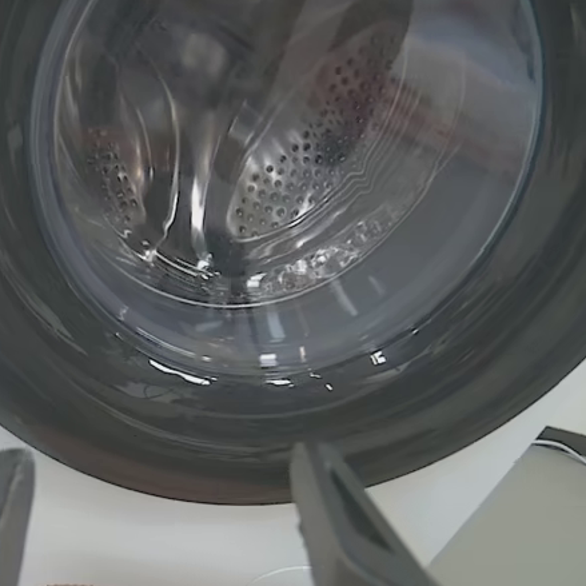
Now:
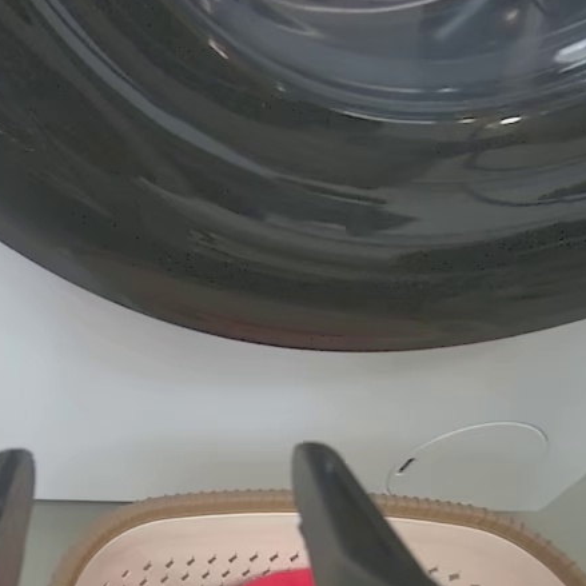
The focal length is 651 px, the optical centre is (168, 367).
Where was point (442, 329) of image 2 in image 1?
[249, 491]
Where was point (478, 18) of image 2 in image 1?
[266, 322]
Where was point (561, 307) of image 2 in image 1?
hidden
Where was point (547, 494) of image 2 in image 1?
out of view
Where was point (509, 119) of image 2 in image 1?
[277, 377]
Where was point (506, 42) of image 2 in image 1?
[280, 336]
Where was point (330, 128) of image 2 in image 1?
[180, 372]
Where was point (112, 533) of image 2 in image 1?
out of view
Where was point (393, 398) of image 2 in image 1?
[234, 540]
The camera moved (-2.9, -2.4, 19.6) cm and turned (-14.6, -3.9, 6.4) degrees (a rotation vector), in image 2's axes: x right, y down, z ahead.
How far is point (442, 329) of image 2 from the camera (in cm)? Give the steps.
In image 1: (249, 491)
Lens distortion: small
Without the rotation = (249, 491) rotated by (14.6, 3.9, -6.4) degrees = (297, 312)
Parallax in x = 297 − 442 = -145 px
Pixels from centre = 297 − 168 = 129 px
Depth = (focal length × move right − pixels from centre × move ahead) ÷ parallax = (651 × (-2.9) − 129 × 19.6) ÷ (-145) = (-1887.9 − 2528.4) ÷ (-145) = -4416.3 ÷ (-145) = 30.5 cm
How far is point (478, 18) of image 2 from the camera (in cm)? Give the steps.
In image 1: (266, 322)
Lens distortion: too large to triangulate
Depth ≈ 24.8 cm
